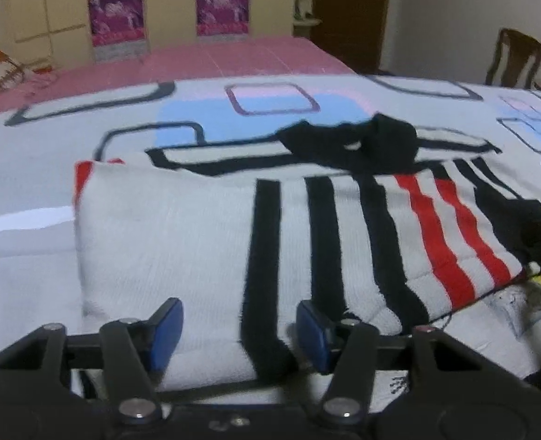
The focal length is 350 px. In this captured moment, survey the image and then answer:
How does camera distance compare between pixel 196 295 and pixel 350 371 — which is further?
pixel 196 295

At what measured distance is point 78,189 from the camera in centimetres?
21.8

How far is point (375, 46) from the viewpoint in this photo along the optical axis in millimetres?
3031

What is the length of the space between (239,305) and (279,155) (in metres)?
0.165

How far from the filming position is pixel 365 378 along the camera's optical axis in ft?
0.234

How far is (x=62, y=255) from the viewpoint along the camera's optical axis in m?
0.186

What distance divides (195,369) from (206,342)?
16mm

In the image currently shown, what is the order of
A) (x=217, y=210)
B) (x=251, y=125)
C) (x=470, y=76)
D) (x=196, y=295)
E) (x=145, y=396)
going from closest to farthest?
(x=145, y=396)
(x=196, y=295)
(x=217, y=210)
(x=251, y=125)
(x=470, y=76)

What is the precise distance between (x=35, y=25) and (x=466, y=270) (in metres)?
2.626

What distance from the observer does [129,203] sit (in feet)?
0.710

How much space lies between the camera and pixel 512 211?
24.7 centimetres

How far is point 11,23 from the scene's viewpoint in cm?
157.3

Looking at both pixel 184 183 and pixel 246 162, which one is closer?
pixel 184 183

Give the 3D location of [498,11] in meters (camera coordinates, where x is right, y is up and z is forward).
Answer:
(1.662, 1.472, 1.742)

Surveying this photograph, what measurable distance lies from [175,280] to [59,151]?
0.224m

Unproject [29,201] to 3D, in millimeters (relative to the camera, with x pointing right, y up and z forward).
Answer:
(-193, 16, 231)

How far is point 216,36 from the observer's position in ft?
7.259

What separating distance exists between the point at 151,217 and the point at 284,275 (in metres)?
0.094

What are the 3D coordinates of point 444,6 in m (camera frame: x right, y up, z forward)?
(1.487, 1.769, 2.230)

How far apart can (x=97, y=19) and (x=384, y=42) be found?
103.62 inches

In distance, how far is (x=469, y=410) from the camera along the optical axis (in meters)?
0.054

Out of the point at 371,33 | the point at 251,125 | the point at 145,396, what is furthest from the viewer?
the point at 371,33

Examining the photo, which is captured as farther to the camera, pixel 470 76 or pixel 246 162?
pixel 470 76
